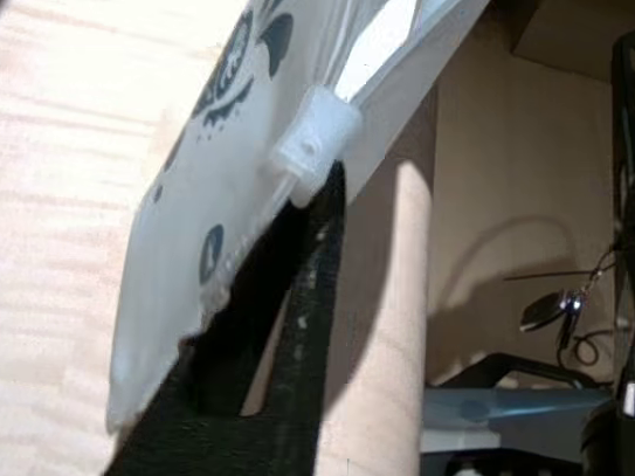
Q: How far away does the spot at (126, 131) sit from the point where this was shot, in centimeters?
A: Somewhere near 33.2 cm.
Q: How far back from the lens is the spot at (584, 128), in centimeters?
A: Approximately 159.9 cm.
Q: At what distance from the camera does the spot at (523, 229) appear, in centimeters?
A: Around 139.4 cm.
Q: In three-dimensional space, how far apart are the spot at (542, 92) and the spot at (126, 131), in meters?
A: That's roughly 1.447 m.
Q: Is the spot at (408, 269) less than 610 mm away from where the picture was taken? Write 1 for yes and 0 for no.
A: 1
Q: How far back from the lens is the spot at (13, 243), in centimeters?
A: Approximately 29.2 cm.
